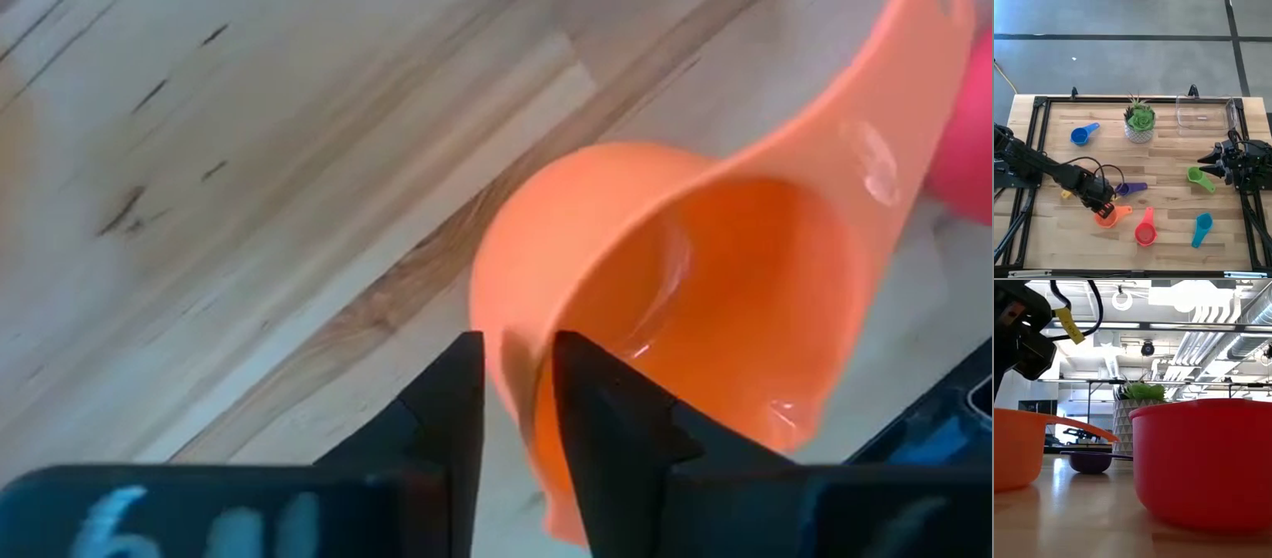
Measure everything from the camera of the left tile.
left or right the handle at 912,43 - right
